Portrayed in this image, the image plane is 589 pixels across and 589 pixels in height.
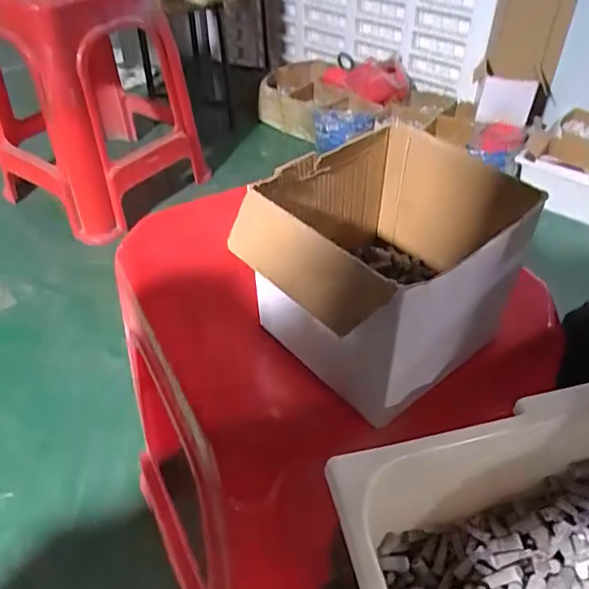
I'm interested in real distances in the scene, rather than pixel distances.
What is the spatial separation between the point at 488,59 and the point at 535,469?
1.089 m

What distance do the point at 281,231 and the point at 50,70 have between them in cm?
120.4

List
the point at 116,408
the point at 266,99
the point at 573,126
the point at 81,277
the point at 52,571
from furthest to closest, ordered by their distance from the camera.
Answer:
the point at 266,99
the point at 573,126
the point at 81,277
the point at 116,408
the point at 52,571

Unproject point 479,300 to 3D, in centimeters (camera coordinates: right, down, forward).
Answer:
(11.0, 0.4, 32.7)

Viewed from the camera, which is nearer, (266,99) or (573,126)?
(573,126)

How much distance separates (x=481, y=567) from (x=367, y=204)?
247 millimetres

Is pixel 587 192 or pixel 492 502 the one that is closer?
pixel 492 502

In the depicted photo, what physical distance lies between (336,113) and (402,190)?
923 millimetres

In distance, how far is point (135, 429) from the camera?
2.779 ft

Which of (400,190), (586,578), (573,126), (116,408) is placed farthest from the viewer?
(573,126)

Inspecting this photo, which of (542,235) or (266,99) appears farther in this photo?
(266,99)

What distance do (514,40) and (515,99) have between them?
116 millimetres

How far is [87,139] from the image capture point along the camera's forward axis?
52.43 inches

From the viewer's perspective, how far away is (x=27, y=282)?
1.145 meters

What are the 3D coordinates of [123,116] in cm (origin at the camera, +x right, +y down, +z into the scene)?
(-59.6, -62.2, 191.0)

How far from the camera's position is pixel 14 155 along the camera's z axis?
4.350 ft

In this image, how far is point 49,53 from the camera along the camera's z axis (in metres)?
1.245

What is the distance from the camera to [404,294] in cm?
26.2

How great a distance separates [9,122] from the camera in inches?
61.93

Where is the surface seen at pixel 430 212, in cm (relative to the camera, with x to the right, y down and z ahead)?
(10.5, -6.3, 42.1)

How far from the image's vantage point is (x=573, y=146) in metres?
1.162

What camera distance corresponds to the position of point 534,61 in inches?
44.97

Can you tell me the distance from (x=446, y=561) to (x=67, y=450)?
73.7 cm
